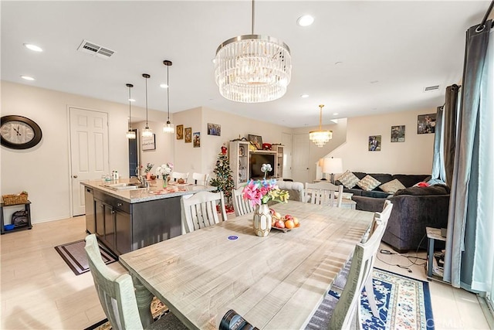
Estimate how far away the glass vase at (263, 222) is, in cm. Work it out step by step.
Endpoints: (262, 204), (262, 237)
Actual size ≈ 25.3 cm
Size in the image = 237 − 204 = 33 px
Focal length ≈ 210 px
Depth = focal length × actual size ÷ size in the image = 210 × 25.3 ÷ 33 = 161.0 cm
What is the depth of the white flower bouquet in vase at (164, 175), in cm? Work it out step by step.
Endpoints: (170, 164), (163, 187)
Actual size ≈ 36.7 cm
Size in the image = √((170 − 163)² + (187 − 164)²) = 24 px
Depth = focal length × actual size ÷ size in the image = 210 × 36.7 ÷ 24 = 321.1 cm
